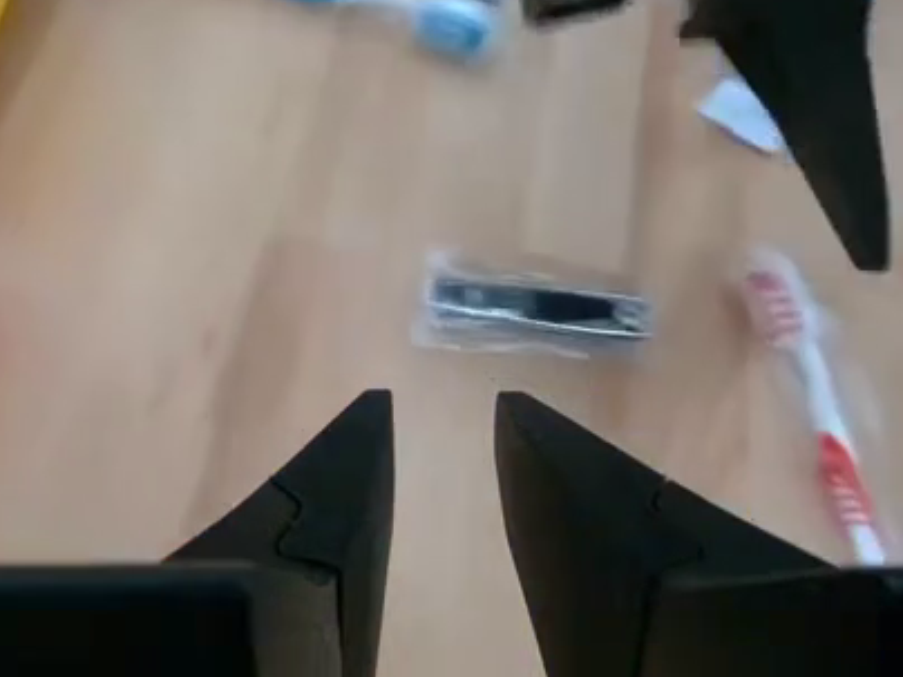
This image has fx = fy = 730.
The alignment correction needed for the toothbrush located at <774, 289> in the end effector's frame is 144 millimetres to the right and 36 millimetres down.
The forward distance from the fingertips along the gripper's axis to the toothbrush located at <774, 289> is 172 millimetres.
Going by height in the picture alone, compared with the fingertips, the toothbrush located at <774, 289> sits higher.
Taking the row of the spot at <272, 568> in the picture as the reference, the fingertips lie above it.
